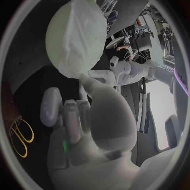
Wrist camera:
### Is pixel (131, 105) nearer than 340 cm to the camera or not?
yes

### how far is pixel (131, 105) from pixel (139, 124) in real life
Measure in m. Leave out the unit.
1.333

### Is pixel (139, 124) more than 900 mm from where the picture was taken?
no

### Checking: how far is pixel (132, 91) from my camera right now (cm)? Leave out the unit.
180.1

